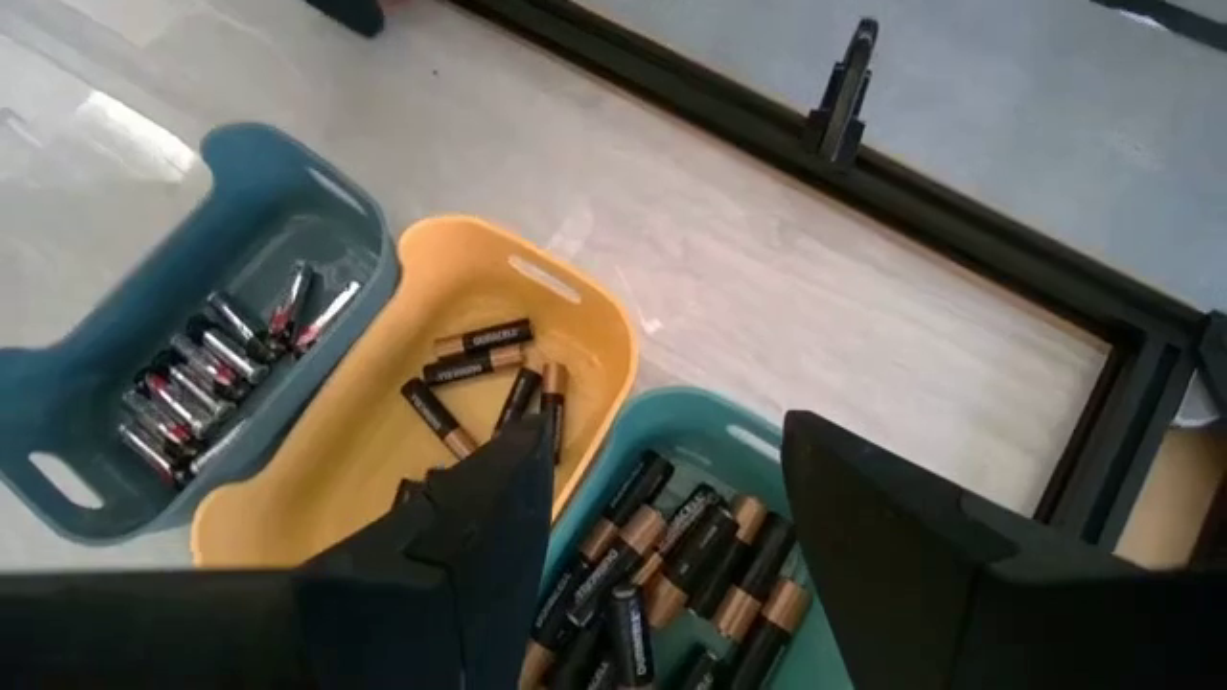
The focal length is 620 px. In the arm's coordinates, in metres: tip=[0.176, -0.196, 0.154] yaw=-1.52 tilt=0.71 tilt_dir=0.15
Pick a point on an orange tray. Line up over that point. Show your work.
Orange tray: pixel (480, 374)
Spot straight below the gripper: (669, 513)
Gap right in the picture ~ -0.080 m
Gap up in the picture ~ 0.058 m
Picture right, in the arm's axes = (cos(yaw), sin(yaw)) = (cos(-1.52), sin(-1.52)) = (0.051, -0.999)
Picture up, in the arm's axes = (-sin(yaw), cos(yaw)) = (0.999, 0.051)
Move = gap right * picture right + gap up * picture up = -0.080 * (0.051, -0.999) + 0.058 * (0.999, 0.051) = (0.054, 0.083) m
Target = tip + move = (0.176, -0.196) + (0.054, 0.083) = (0.230, -0.113) m
Length of the move = sqrt(0.054**2 + 0.083**2) = 0.099 m
Lined up already (within 0.02 m)? 0.099 >= 0.02, so no
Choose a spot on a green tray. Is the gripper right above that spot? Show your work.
Green tray: pixel (670, 556)
Spot straight below the gripper: (669, 513)
Gap right in the picture ~ -0.001 m
Gap up in the picture ~ -0.016 m
Picture right, in the arm's axes = (cos(yaw), sin(yaw)) = (cos(-1.52), sin(-1.52)) = (0.051, -0.999)
Picture up, in the arm's axes = (-sin(yaw), cos(yaw)) = (0.999, 0.051)
Move = gap right * picture right + gap up * picture up = -0.001 * (0.051, -0.999) + (-0.016) * (0.999, 0.051) = (-0.016, 0.000) m
Target = tip + move = (0.176, -0.196) + (-0.016, 0.000) = (0.160, -0.196) m
Length of the move = sqrt((-0.016)**2 + 0.000**2) = 0.016 m
Lined up (within 0.02 m)? 0.016 < 0.02, so yes
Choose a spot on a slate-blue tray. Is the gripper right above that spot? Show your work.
Slate-blue tray: pixel (211, 374)
Spot straight below the gripper: (669, 513)
Gap right in the picture ~ -0.200 m
Gap up in the picture ~ 0.059 m
Picture right, in the arm's axes = (cos(yaw), sin(yaw)) = (cos(-1.52), sin(-1.52)) = (0.051, -0.999)
Picture up, in the arm's axes = (-sin(yaw), cos(yaw)) = (0.999, 0.051)
Move = gap right * picture right + gap up * picture up = -0.200 * (0.051, -0.999) + 0.059 * (0.999, 0.051) = (0.049, 0.203) m
Target = tip + move = (0.176, -0.196) + (0.049, 0.203) = (0.225, 0.007) m
Length of the move = sqrt(0.049**2 + 0.203**2) = 0.209 m
Lined up (within 0.02 m)? 0.209 >= 0.02, so no
